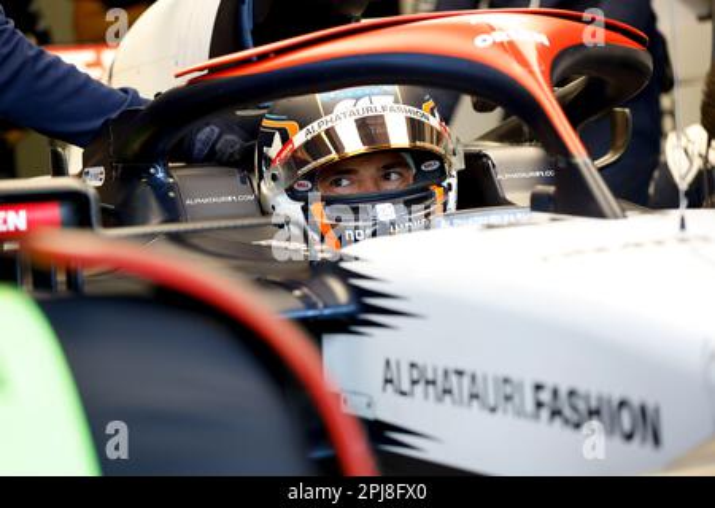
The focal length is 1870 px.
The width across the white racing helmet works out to 0.9 feet.
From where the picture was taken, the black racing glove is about 9.1 feet away.
